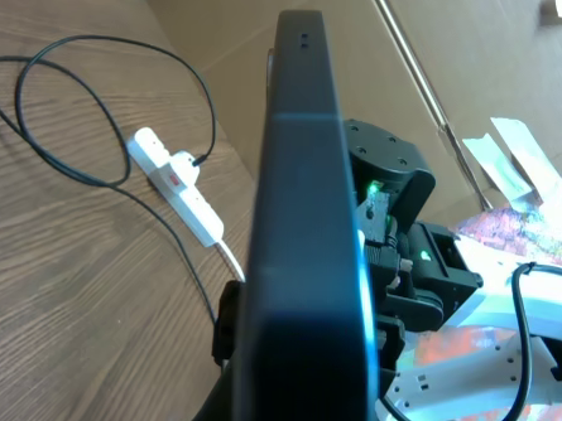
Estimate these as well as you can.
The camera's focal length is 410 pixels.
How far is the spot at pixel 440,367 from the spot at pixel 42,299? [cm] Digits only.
40.7
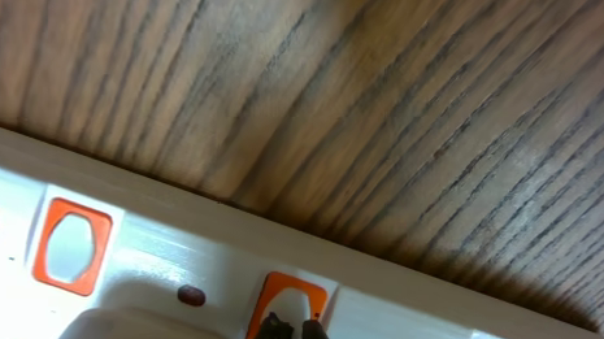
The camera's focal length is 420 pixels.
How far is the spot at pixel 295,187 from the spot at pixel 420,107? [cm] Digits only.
3.8
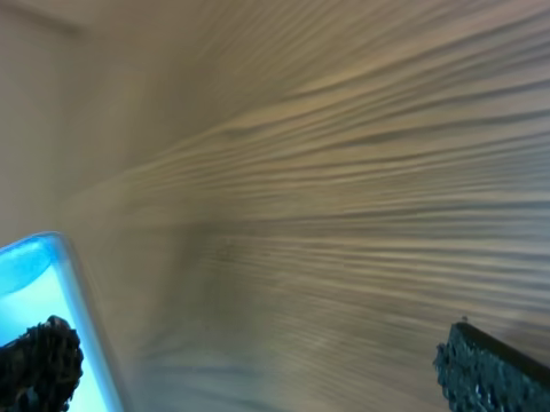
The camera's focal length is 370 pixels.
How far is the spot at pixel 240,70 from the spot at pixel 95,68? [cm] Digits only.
46.6
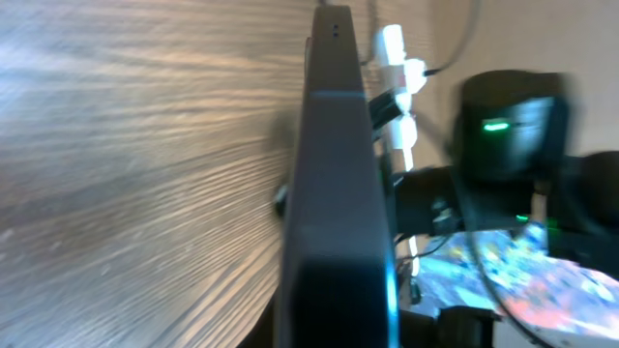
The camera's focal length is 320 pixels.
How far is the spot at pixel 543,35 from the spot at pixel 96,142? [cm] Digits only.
87.2
